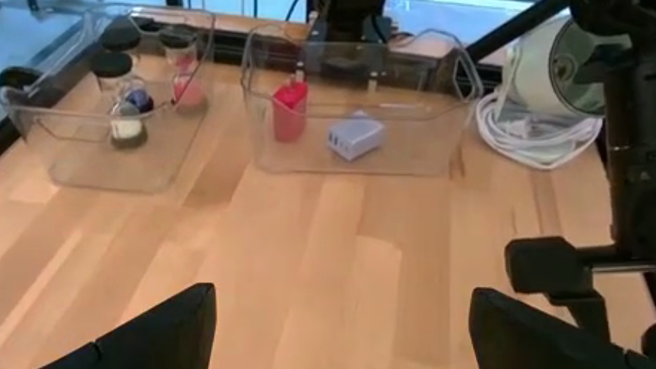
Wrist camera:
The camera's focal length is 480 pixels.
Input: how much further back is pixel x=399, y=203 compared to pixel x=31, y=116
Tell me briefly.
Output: Pixel x=399, y=203 sits deeper in the scene than pixel x=31, y=116, by 8.7 cm.
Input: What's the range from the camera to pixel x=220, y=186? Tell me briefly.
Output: Pixel x=220, y=186 lies at roughly 53.6 cm from the camera.
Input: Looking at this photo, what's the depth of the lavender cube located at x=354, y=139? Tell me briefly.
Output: Looking through the camera, the lavender cube located at x=354, y=139 is about 53.1 cm away.
